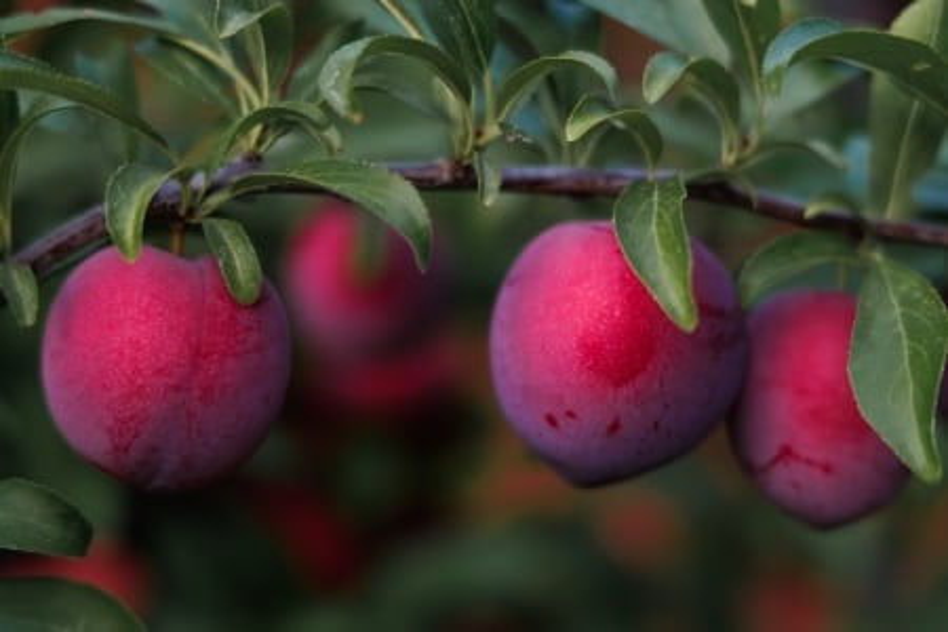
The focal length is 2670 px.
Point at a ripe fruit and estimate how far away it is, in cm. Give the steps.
Pixel: (609, 357)
Endpoints: (500, 289), (717, 420)
Span in the image = sqrt((717 - 500)^2 + (420 - 289)^2) = 253 px
True span: about 5.1 cm
Depth = focal length * true span / span in the image = 2670 * 5.1 / 253 = 53.8 cm
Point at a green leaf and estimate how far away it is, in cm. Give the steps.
Pixel: (350, 188)
Endpoints: (211, 194), (426, 211)
Span in the image = sqrt((426 - 211)^2 + (211 - 194)^2) = 216 px
True span: about 4.0 cm
Depth = focal length * true span / span in the image = 2670 * 4.0 / 216 = 49.4 cm
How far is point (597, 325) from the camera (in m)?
0.527
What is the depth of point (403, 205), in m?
0.500
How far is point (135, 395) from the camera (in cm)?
51.2
